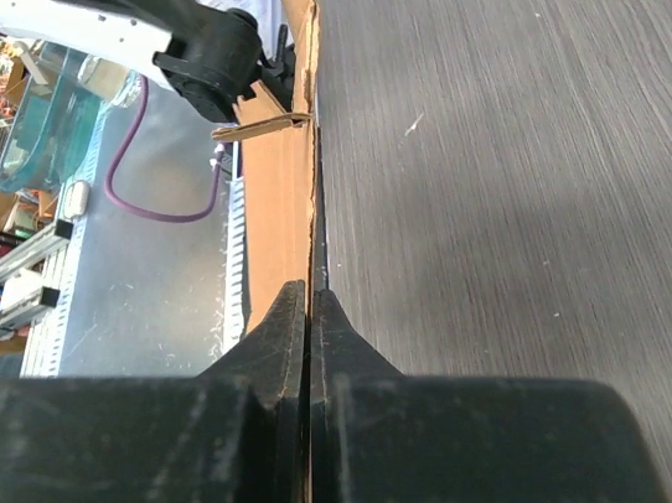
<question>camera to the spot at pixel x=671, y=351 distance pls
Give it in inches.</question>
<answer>10.4 inches</answer>
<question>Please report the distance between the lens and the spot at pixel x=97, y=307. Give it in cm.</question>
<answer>65.0 centimeters</answer>
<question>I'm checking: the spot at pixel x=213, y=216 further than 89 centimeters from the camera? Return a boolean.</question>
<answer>false</answer>
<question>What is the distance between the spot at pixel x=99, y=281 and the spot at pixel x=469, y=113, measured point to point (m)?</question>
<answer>0.543 meters</answer>
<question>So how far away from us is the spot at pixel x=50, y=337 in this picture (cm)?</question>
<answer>70.8 centimeters</answer>
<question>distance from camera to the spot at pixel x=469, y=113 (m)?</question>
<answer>0.387 meters</answer>
